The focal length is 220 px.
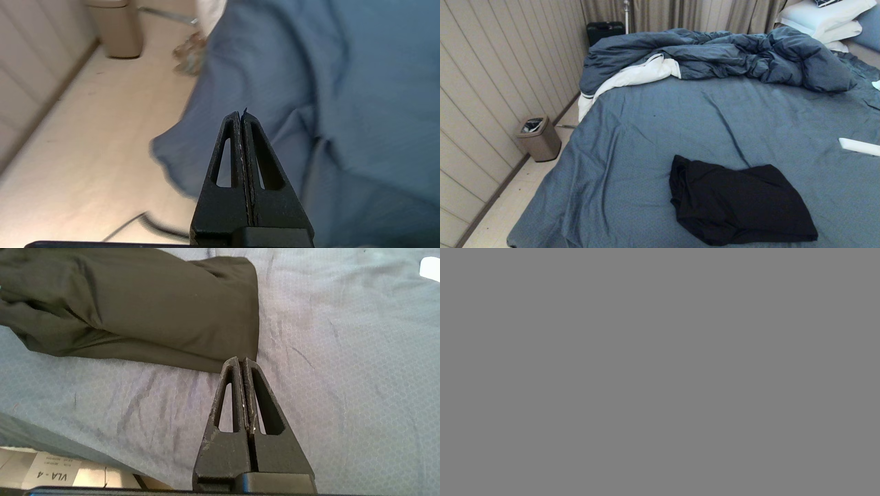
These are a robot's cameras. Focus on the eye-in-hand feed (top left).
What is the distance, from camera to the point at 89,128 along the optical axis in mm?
1012

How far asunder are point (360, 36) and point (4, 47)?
111.0 cm

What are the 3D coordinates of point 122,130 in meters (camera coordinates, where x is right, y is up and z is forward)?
(-0.448, -0.013, 1.016)

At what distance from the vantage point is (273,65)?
323mm

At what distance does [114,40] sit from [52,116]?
468 millimetres

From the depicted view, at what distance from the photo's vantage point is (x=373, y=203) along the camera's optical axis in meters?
0.31

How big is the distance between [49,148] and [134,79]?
0.51 metres

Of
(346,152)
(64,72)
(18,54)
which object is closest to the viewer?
(346,152)

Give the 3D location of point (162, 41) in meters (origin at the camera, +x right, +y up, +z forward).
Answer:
(-0.350, 0.530, 1.360)

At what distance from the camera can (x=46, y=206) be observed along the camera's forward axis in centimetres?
82.4

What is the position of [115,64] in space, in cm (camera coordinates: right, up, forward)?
(-58.3, 35.7, 123.9)

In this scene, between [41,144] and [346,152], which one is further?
[41,144]

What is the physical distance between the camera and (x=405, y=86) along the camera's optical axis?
34.1 centimetres

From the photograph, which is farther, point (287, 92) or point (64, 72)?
point (64, 72)

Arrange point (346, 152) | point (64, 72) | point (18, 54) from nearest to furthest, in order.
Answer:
point (346, 152) → point (18, 54) → point (64, 72)

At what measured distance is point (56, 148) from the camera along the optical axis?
95.2cm

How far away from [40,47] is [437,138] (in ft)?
4.18

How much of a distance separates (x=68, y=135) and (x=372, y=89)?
1122 mm

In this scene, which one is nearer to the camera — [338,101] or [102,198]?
[338,101]

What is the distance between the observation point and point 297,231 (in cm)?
6.4

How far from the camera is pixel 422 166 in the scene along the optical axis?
0.933 feet

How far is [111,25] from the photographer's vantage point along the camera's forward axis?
1.04 meters

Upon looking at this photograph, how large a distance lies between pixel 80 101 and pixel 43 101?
147 mm
